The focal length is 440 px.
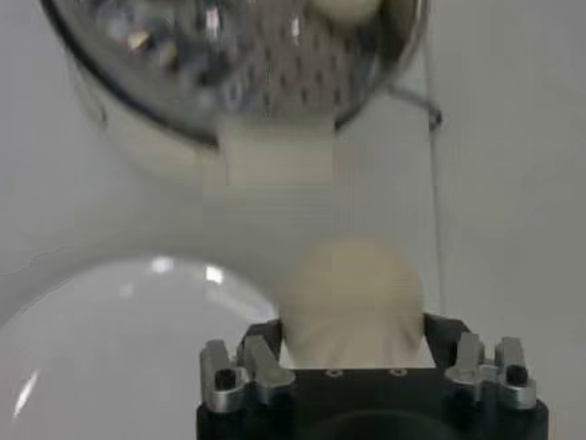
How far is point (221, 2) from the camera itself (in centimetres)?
37.5

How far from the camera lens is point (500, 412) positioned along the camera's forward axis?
142 millimetres

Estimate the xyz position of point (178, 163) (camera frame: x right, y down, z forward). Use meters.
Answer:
(-0.106, -0.052, 0.424)

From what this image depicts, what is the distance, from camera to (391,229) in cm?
56.4

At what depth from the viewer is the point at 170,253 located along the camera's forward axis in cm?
46.8

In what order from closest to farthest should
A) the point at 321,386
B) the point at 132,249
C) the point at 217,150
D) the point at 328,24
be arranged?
1. the point at 321,386
2. the point at 217,150
3. the point at 328,24
4. the point at 132,249

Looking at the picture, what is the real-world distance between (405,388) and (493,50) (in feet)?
2.20

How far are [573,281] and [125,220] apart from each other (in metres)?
0.60

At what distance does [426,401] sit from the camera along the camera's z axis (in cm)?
14.8

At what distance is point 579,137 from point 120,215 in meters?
0.66

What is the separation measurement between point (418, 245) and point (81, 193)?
39.6cm

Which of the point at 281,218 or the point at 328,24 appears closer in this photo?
the point at 328,24

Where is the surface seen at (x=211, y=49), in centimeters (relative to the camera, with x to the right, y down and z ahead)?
(-6.4, -13.7, 36.4)

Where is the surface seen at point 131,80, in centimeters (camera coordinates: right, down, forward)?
(-10.9, -9.4, 31.1)

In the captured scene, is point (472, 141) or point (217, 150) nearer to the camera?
point (217, 150)

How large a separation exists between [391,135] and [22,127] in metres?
0.42

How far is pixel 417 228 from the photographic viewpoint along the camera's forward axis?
1.896 ft

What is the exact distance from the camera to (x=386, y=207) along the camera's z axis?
56.7 cm

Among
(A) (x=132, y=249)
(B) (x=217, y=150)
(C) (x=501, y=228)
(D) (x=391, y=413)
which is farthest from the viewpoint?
(C) (x=501, y=228)

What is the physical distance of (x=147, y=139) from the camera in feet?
1.33

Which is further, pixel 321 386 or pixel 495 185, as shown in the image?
pixel 495 185

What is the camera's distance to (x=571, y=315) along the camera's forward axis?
1.941 feet

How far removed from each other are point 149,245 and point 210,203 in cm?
7.6
